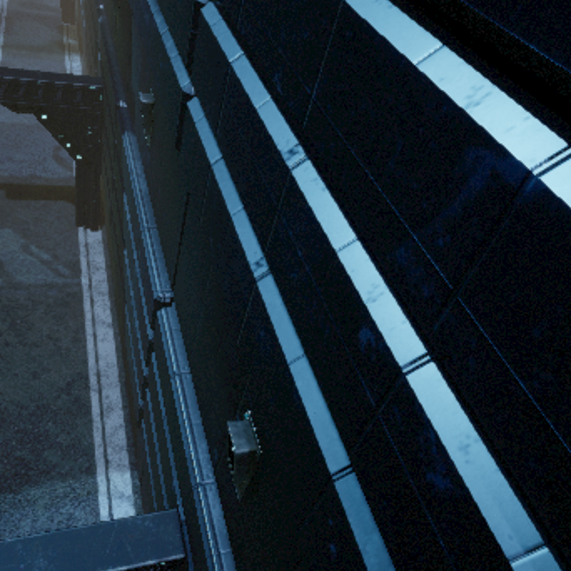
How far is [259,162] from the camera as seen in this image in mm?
3645

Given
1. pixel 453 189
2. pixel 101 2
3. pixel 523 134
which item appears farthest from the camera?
pixel 101 2

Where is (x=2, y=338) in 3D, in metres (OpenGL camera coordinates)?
(-7.28, -1.35, -13.36)

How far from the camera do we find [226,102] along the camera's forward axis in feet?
14.1

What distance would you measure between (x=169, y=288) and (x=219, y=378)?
2753 millimetres

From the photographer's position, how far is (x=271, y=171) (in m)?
3.46

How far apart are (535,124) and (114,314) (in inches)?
567

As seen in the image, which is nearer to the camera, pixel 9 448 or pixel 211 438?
pixel 211 438

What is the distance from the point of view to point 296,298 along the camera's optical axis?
3.16m

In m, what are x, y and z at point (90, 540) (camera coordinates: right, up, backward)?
(-2.24, -2.91, -6.02)

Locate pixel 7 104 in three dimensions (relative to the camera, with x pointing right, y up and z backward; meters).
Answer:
(-7.34, 4.77, -13.70)

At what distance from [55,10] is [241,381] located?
32321 mm

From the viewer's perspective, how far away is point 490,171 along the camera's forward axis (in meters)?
1.75

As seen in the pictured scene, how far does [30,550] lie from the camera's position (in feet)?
19.0

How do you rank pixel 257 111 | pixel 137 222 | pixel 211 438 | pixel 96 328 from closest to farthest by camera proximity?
pixel 257 111, pixel 211 438, pixel 137 222, pixel 96 328

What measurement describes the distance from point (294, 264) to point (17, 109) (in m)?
13.7

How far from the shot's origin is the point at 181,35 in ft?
18.6

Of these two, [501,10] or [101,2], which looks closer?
[501,10]

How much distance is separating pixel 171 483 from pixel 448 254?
6.12m

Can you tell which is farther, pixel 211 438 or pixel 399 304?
pixel 211 438

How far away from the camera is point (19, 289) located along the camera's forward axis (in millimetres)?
14627

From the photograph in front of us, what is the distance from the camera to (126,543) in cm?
610

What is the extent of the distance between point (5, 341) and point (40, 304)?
150cm
